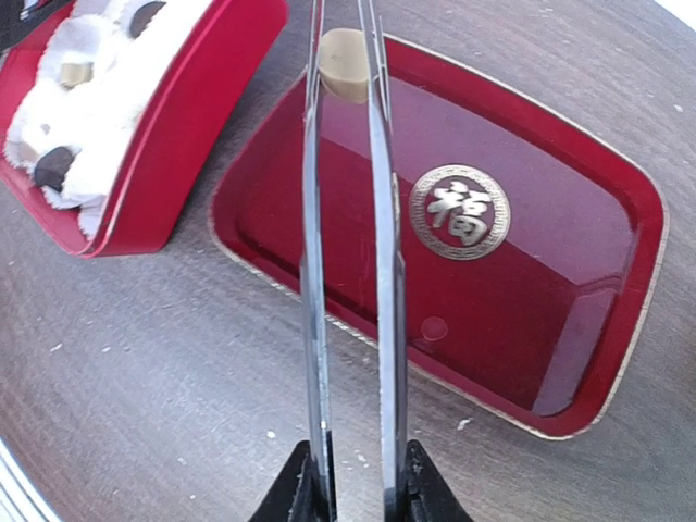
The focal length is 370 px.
Seen from the wrist camera, if the arm fetches the gold emblem and brings it back to the gripper's starting point, is the trip out a move to the left?
no

Measuring the gap starting at the gold emblem and ending at the gripper, which direction would the ruler point, from the camera's view, right or left?
left

